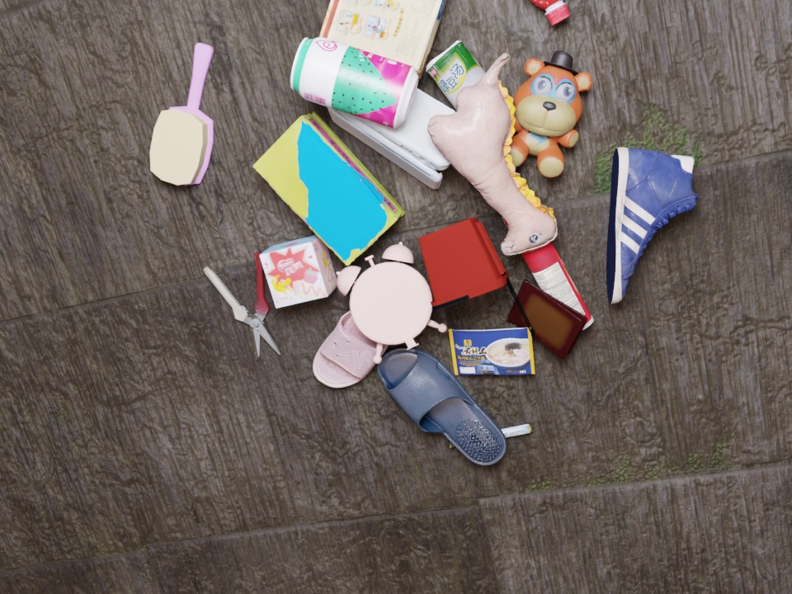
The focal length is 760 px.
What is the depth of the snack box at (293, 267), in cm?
124.1
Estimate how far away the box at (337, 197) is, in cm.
119.8
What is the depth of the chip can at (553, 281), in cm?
118.8
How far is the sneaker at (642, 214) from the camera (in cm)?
113.1
